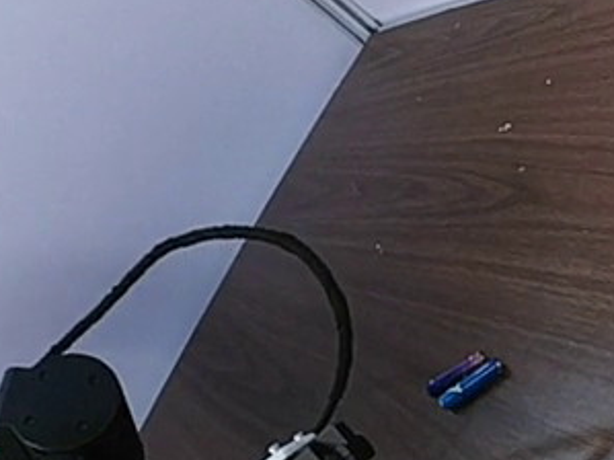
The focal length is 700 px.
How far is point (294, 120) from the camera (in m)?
0.87
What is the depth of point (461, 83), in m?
0.61
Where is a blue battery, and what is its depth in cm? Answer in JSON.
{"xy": [475, 385], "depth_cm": 39.4}
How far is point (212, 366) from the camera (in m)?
0.69
